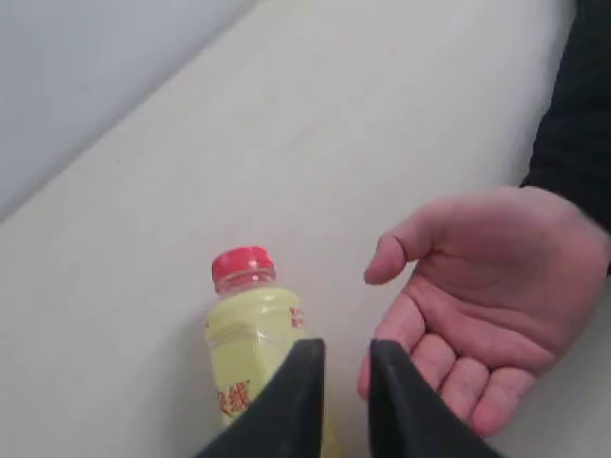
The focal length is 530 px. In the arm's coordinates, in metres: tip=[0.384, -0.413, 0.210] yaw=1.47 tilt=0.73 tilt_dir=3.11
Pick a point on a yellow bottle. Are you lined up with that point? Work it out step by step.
Yellow bottle: pixel (254, 325)
Going straight down, the gripper lands at: (370, 423)
Error right in the image ≈ -0.065 m
Error up in the image ≈ 0.051 m
Image right, in the arm's axes = (cos(yaw), sin(yaw)) = (cos(1.47), sin(1.47)) = (0.101, 0.995)
Image up, in the arm's axes = (-sin(yaw), cos(yaw)) = (-0.995, 0.101)
Move = error right × image right + error up × image up = -0.065 × (0.101, 0.995) + 0.051 × (-0.995, 0.101) = (-0.057, -0.060) m
Target = tip + move = (0.384, -0.413) + (-0.057, -0.060) = (0.327, -0.473) m
Distance to move = √((-0.057)² + (-0.060)²) = 0.083 m
Lined up (within 0.02 m)? 0.083 ≥ 0.02, so no
